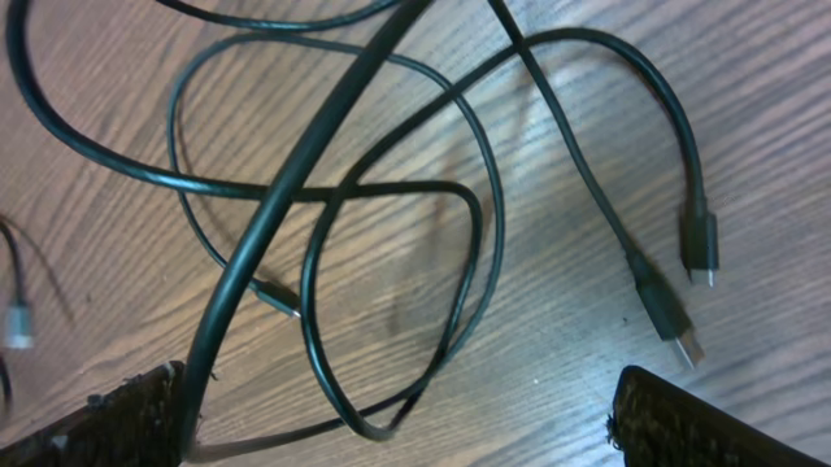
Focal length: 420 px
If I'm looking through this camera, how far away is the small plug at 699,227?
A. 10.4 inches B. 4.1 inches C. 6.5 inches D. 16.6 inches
C
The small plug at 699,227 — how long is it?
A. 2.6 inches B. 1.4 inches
B
